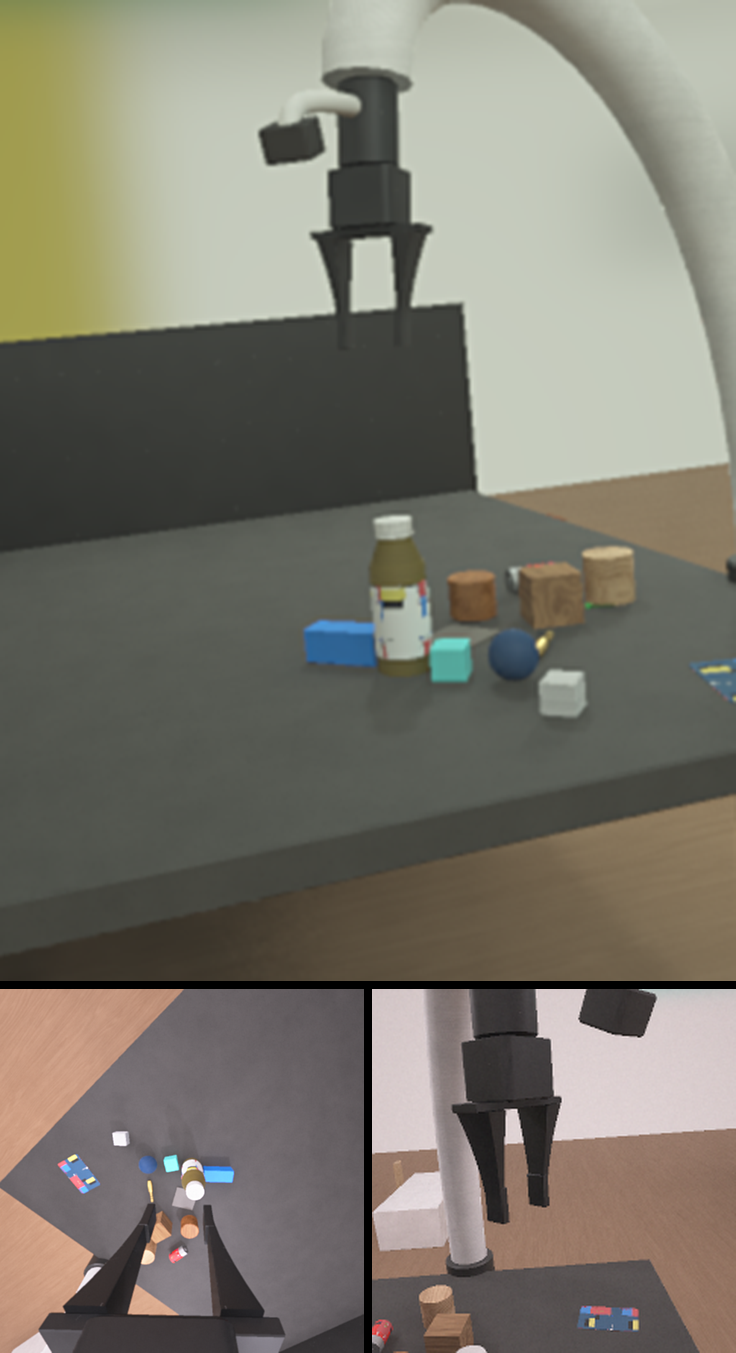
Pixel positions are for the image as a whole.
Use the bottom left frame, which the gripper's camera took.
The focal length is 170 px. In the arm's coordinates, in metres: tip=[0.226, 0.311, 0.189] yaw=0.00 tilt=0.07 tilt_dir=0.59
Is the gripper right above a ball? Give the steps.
Ball: at (148, 1164)
Spot straight below the gripper: (182, 1143)
Gap right in the picture ~ -0.071 m
Gap up in the picture ~ -0.036 m
Picture right, in the arm's axes = (cos(yaw), sin(yaw)) = (cos(0.00), sin(0.00)) = (1.000, 0.000)
Picture up, in the arm's axes = (-sin(yaw), cos(yaw)) = (0.000, 1.000)
Move = gap right * picture right + gap up * picture up = -0.071 * (1.000, 0.000) + (-0.036) * (0.000, 1.000) = (-0.071, -0.036) m
Goal = tip + move = (0.226, 0.311) + (-0.071, -0.036) = (0.155, 0.275) m
Distance to move = sqrt((-0.071)**2 + (-0.036)**2) = 0.080 m
Lined up (within 0.02 m)? 0.080 >= 0.02, so no
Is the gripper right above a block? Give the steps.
Block: at (171, 1163)
Spot straight below the gripper: (182, 1143)
Gap right in the picture ~ -0.022 m
Gap up in the picture ~ -0.038 m
Picture right, in the arm's axes = (cos(yaw), sin(yaw)) = (cos(0.00), sin(0.00)) = (1.000, 0.000)
Picture up, in the arm's axes = (-sin(yaw), cos(yaw)) = (0.000, 1.000)
Move = gap right * picture right + gap up * picture up = -0.022 * (1.000, 0.000) + (-0.038) * (0.000, 1.000) = (-0.022, -0.038) m
Goal = tip + move = (0.226, 0.311) + (-0.022, -0.038) = (0.204, 0.273) m
Distance to move = sqrt((-0.022)**2 + (-0.038)**2) = 0.044 m
Lined up (within 0.02 m)? 0.044 >= 0.02, so no
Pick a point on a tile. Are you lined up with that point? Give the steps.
Tile: at (183, 1199)
Spot straight below the gripper: (182, 1143)
Gap right in the picture ~ 0.002 m
Gap up in the picture ~ -0.142 m
Picture right, in the arm's axes = (cos(yaw), sin(yaw)) = (cos(0.00), sin(0.00)) = (1.000, 0.000)
Picture up, in the arm's axes = (-sin(yaw), cos(yaw)) = (0.000, 1.000)
Move = gap right * picture right + gap up * picture up = 0.002 * (1.000, 0.000) + (-0.142) * (0.000, 1.000) = (0.002, -0.142) m
Goal = tip + move = (0.226, 0.311) + (0.002, -0.142) = (0.228, 0.169) m
Distance to move = sqrt(0.002**2 + (-0.142)**2) = 0.142 m
Lined up (within 0.02 m)? 0.142 >= 0.02, so no
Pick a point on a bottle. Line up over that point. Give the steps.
Bottle: at (193, 1179)
Spot straight below the gripper: (182, 1143)
Gap right in the picture ~ 0.021 m
Gap up in the picture ~ -0.040 m
Picture right, in the arm's axes = (cos(yaw), sin(yaw)) = (cos(0.00), sin(0.00)) = (1.000, 0.000)
Picture up, in the arm's axes = (-sin(yaw), cos(yaw)) = (0.000, 1.000)
Move = gap right * picture right + gap up * picture up = 0.021 * (1.000, 0.000) + (-0.040) * (0.000, 1.000) = (0.021, -0.040) m
Goal = tip + move = (0.226, 0.311) + (0.021, -0.040) = (0.247, 0.271) m
Distance to move = sqrt(0.021**2 + (-0.040)**2) = 0.045 m
Already lined up (within 0.02 m)? 0.045 >= 0.02, so no
